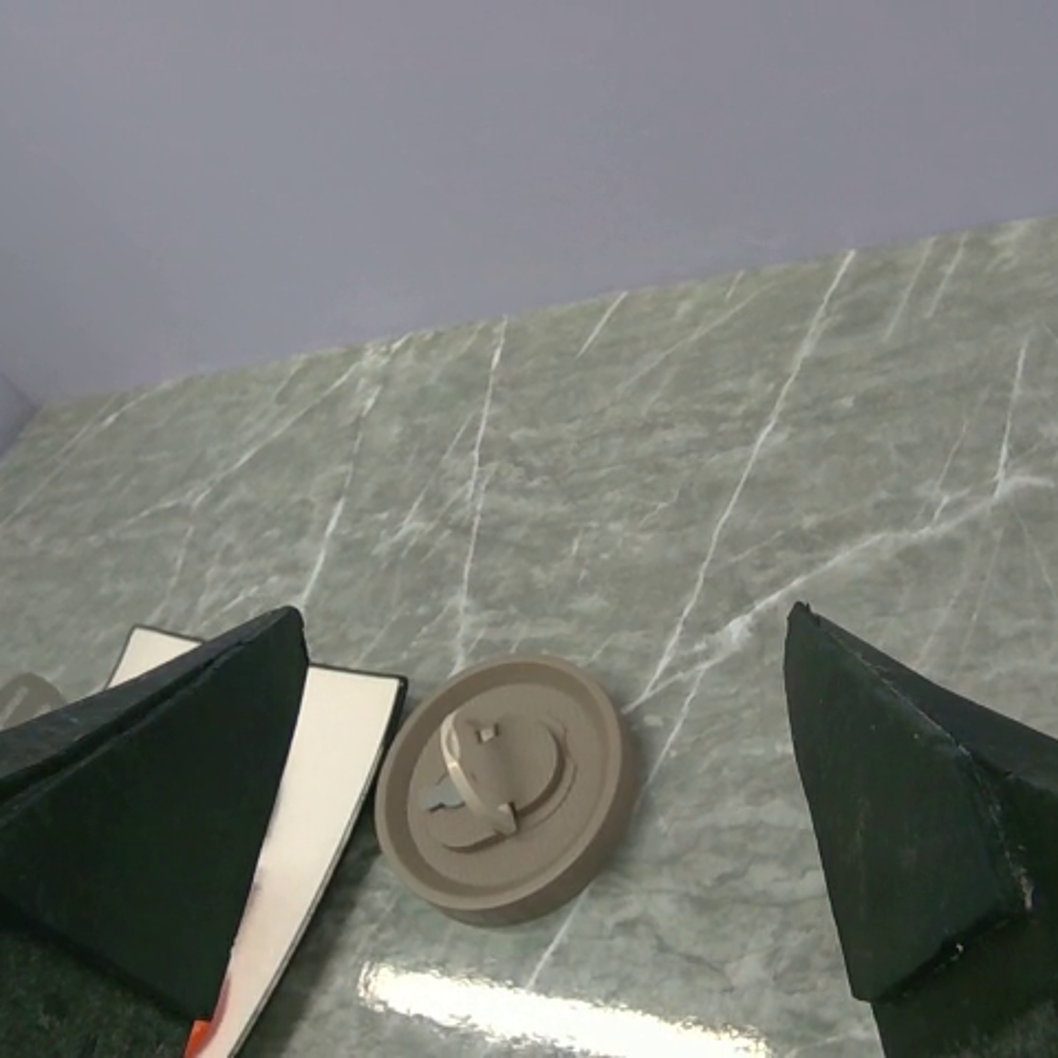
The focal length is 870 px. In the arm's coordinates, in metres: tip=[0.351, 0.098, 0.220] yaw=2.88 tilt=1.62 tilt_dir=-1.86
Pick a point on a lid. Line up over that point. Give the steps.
Lid: pixel (505, 787)
Spot straight below the gripper: (800, 973)
Offset right in the image ≈ -0.106 m
Offset up in the image ≈ 0.078 m
Image right, in the arm's axes = (cos(yaw), sin(yaw)) = (cos(2.88), sin(2.88)) = (-0.966, 0.259)
Image up, in the arm's axes = (-sin(yaw), cos(yaw)) = (-0.259, -0.966)
Move = offset right · image right + offset up · image up = -0.106 · (-0.966, 0.259) + 0.078 · (-0.259, -0.966) = (0.082, -0.103) m
Goal = tip + move = (0.351, 0.098) + (0.082, -0.103) = (0.433, -0.005) m
Length of the move = √(0.082² + (-0.103)²) = 0.132 m
Lined up before moving (within 0.02 m)? 0.132 ≥ 0.02, so no
